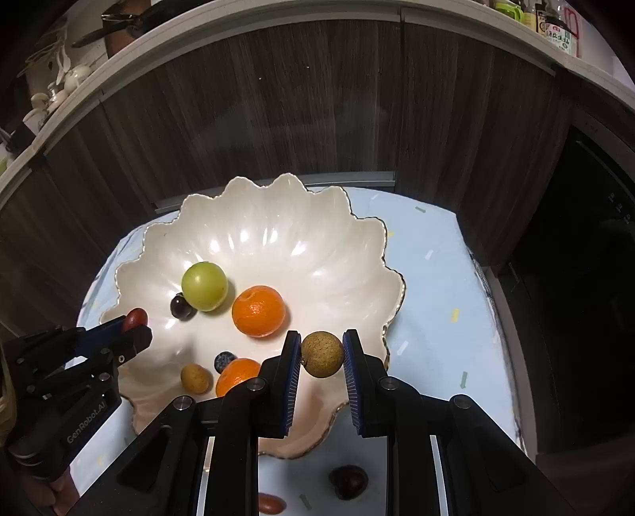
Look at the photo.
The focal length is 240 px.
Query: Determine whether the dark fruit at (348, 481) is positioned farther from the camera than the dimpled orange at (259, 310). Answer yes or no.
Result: no
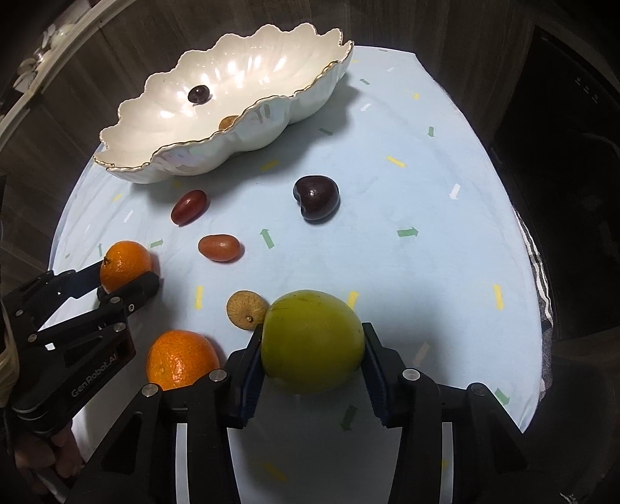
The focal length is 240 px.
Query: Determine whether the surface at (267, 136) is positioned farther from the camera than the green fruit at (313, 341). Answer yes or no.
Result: yes
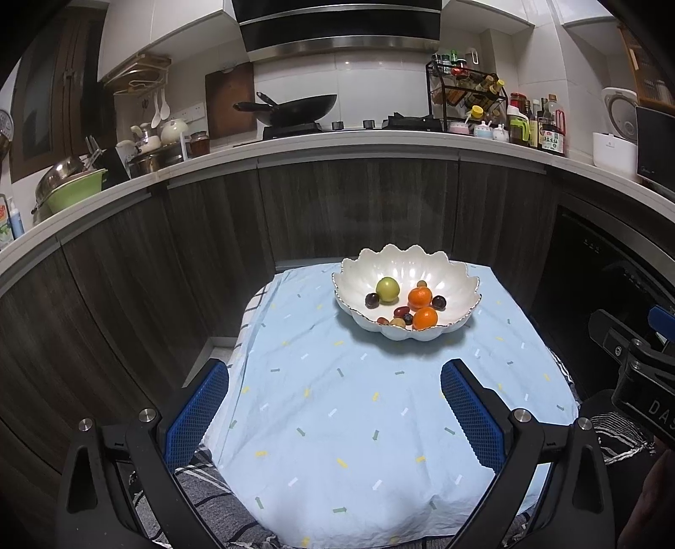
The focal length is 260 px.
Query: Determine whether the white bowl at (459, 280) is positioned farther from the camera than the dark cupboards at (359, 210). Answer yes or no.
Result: no
